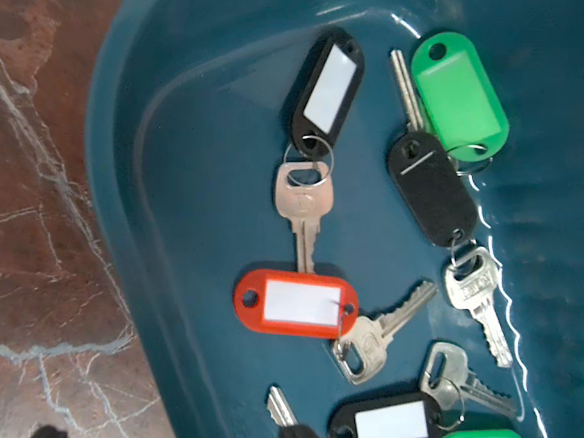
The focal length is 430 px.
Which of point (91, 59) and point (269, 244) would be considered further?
point (269, 244)

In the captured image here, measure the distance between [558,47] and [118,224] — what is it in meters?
0.16

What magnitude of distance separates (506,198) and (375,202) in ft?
0.18

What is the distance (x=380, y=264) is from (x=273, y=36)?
95 millimetres

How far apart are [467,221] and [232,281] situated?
10.2cm

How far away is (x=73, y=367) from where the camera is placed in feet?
0.45

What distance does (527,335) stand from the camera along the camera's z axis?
0.22m

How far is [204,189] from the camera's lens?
156 millimetres

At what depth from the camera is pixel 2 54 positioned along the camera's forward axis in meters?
0.12

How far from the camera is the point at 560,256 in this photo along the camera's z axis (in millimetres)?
203

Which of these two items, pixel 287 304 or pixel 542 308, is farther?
pixel 542 308

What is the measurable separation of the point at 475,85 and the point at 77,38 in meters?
0.15

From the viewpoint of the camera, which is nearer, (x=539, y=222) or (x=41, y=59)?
(x=41, y=59)

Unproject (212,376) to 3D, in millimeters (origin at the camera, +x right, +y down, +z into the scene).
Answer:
(-30, 54, 158)

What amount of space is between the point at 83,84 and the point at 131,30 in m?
0.07

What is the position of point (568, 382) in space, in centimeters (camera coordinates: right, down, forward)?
(10.9, 6.3, 21.9)

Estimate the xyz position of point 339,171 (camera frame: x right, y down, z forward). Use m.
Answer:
(0.016, -0.018, 0.183)

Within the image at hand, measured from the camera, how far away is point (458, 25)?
189 mm

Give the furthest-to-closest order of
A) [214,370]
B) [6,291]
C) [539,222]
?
1. [539,222]
2. [214,370]
3. [6,291]

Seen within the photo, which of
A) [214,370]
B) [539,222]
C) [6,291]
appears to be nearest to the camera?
[6,291]

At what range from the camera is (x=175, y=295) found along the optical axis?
0.15 metres

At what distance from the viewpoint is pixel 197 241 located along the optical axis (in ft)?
0.51

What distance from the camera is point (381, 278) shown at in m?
0.19
